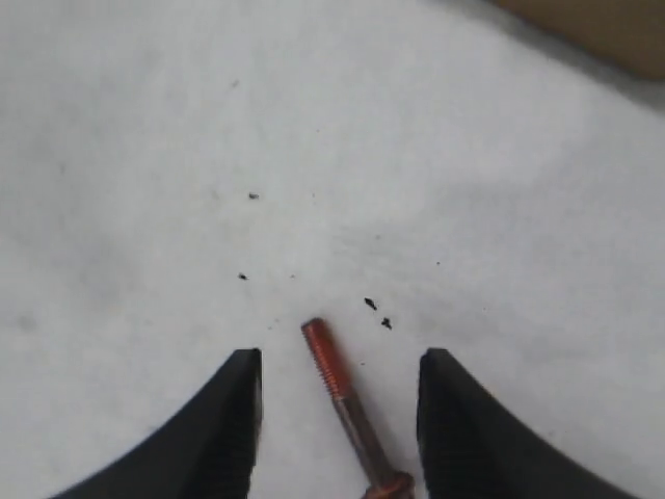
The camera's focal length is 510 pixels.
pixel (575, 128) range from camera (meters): 0.189
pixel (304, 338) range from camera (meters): 0.198
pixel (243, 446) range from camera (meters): 0.091
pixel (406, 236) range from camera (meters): 0.196
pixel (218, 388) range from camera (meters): 0.092
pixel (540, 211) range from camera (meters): 0.192
